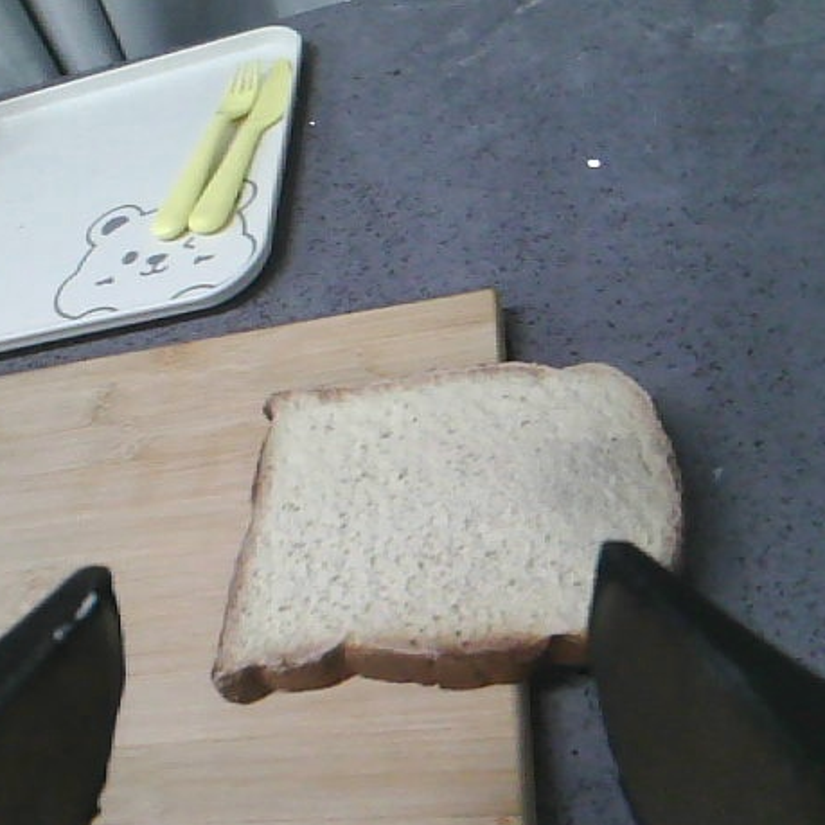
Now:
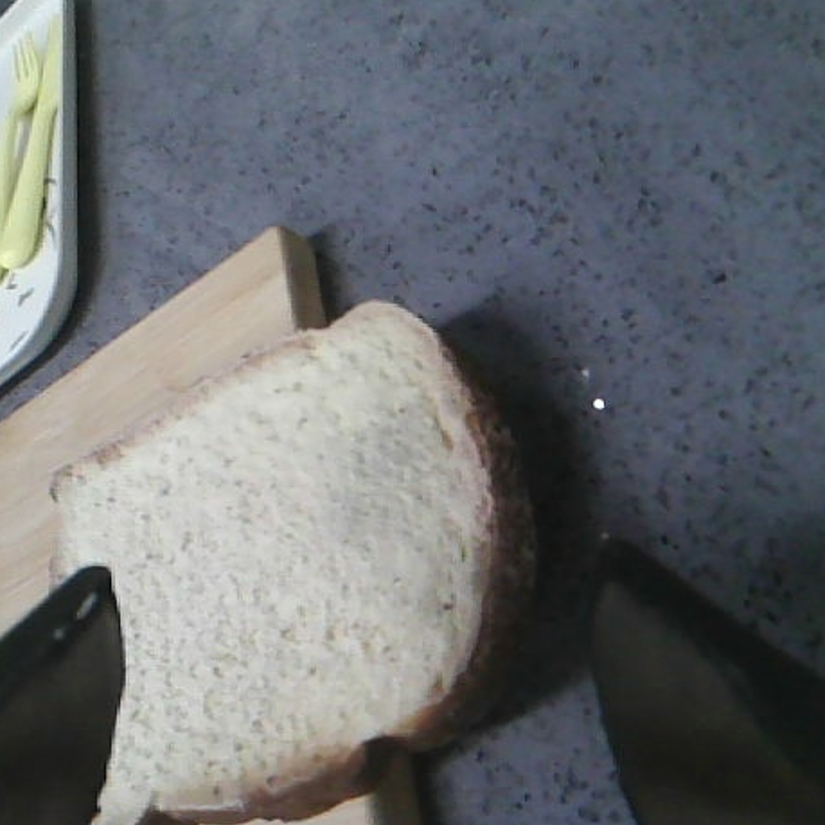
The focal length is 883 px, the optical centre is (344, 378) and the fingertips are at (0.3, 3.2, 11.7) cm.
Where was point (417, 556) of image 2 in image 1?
[613, 532]
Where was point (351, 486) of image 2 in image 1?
[563, 475]
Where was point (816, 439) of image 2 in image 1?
out of view
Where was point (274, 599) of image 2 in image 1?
[482, 530]
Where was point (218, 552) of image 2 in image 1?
[433, 488]
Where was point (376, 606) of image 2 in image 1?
[573, 555]
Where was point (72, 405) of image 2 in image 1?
[263, 353]
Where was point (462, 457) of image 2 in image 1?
[660, 481]
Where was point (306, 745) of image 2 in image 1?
[498, 628]
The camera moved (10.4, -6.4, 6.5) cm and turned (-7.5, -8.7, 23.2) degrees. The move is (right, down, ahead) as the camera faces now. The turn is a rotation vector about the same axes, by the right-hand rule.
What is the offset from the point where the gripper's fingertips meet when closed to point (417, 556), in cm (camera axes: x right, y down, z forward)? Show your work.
Match in image 1: (613, 532)
Lens distortion: small
Without the rotation = (613, 532) rotated by (7.5, 8.7, -23.2) degrees = (781, 271)
Disparity in x = 781 - 417 = 364 px
Pixels from centre = 781 - 344 = 437 px
Depth = (focal length × move right - pixels from centre × move ahead) / disparity = (883 × 10.4 - 437 × 6.5) / 364 = (9183.2 - 2840.5) / 364 = 6342.7 / 364 = 17.4 cm
Right of the camera = (x - centre x) × depth / focal length = (417 - 344) × 17.4 / 883 = 1.4 cm
Down from the camera = (y - centre y) × depth / focal length = (556 - 378) × 17.4 / 883 = 3.5 cm
From the fingertips = (right, down, depth) - fingertips = (1.4, 3.5, 17.4) - (0.3, 3.2, 11.7) = (1.1, 0.3, 5.7) cm
Between the fingers? no
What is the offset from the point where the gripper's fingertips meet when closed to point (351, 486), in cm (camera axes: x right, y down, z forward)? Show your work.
Match in image 1: (563, 475)
Lens distortion: small
Without the rotation = (563, 475) rotated by (7.5, 8.7, -23.2) degrees = (707, 237)
Disparity in x = 707 - 351 = 356 px
Pixels from centre = 707 - 344 = 363 px
Depth = (focal length × move right - pixels from centre × move ahead) / disparity = (883 × 10.4 - 363 × 6.5) / 356 = (9183.2 - 2359.5) / 356 = 6823.7 / 356 = 19.2 cm
Right of the camera = (x - centre x) × depth / focal length = (351 - 344) × 19.2 / 883 = 0.2 cm
Down from the camera = (y - centre y) × depth / focal length = (486 - 378) × 19.2 / 883 = 2.3 cm
From the fingertips = (right, down, depth) - fingertips = (0.2, 2.3, 19.2) - (0.3, 3.2, 11.7) = (-0.1, -0.9, 7.5) cm
Between the fingers? no
